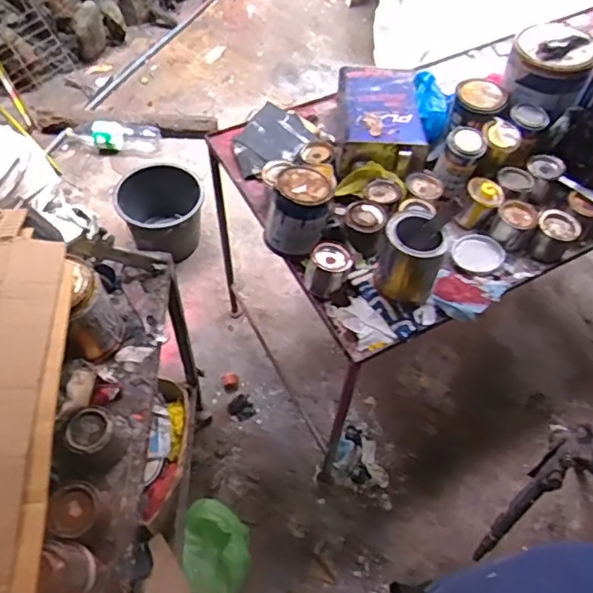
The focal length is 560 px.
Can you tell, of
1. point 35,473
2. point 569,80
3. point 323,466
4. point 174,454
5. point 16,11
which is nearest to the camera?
point 35,473

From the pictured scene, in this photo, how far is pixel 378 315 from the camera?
0.972 m

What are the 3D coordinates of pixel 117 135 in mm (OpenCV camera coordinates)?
(-628, -565, 1974)

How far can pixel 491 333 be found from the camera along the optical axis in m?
1.728

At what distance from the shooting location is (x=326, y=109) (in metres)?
1.251

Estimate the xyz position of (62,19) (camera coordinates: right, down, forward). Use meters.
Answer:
(-0.851, -1.007, 2.050)

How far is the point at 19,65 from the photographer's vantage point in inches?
78.25

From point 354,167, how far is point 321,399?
2.388ft

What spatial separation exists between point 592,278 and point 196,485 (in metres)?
1.427

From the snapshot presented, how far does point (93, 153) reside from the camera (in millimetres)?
1957

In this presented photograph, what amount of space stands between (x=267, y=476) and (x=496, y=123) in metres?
1.011

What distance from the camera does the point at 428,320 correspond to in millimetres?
979

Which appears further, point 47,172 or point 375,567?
point 47,172

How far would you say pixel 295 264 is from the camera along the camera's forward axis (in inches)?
40.62

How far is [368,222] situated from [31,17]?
5.542ft

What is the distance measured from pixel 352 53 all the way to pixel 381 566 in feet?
6.718

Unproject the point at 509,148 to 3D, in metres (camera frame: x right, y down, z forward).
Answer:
(0.396, -0.275, 1.051)

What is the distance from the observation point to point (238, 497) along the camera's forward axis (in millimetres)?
1447

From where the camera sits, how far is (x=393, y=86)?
114.1cm

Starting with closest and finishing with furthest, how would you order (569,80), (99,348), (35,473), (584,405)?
(35,473)
(99,348)
(569,80)
(584,405)

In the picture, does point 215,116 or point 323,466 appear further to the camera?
point 215,116

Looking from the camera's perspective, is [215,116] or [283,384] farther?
[215,116]

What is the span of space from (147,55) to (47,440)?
80.09 inches
